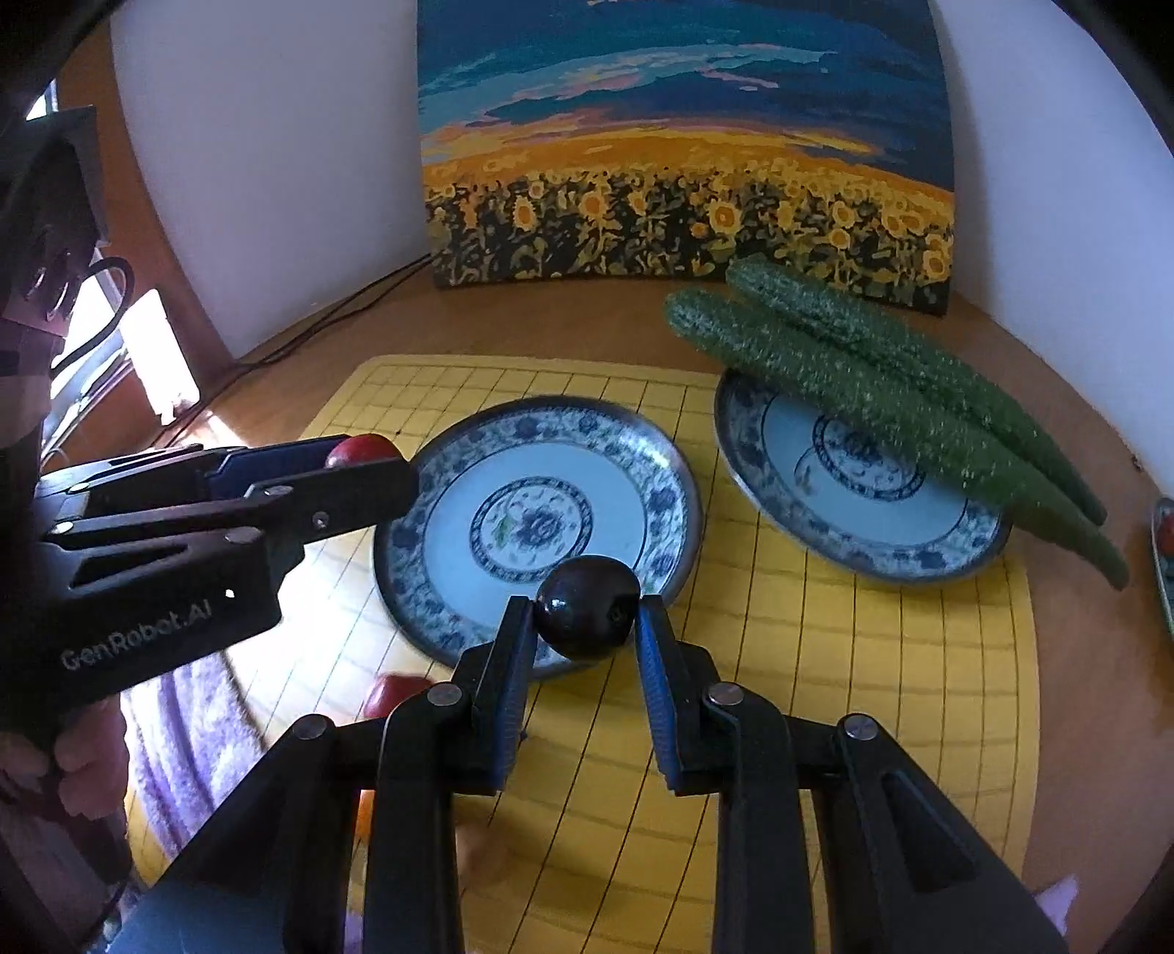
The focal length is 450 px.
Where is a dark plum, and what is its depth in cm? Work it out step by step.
Pixel: (585, 605)
Edge pixels: (574, 658), (597, 555)
Size in pixels = √((597 − 574)² + (658 − 555)²) = 106 px
True size ≈ 2.8 cm
Distance from the camera = focal length × true size / size in pixels = 450 × 2.8 / 106 = 11.9 cm
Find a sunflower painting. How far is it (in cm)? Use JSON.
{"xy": [682, 147], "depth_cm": 28.2}
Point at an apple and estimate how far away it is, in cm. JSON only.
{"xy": [359, 448], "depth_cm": 13.0}
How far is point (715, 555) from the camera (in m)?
0.186
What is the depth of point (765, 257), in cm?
31.8
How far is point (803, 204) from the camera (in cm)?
28.3
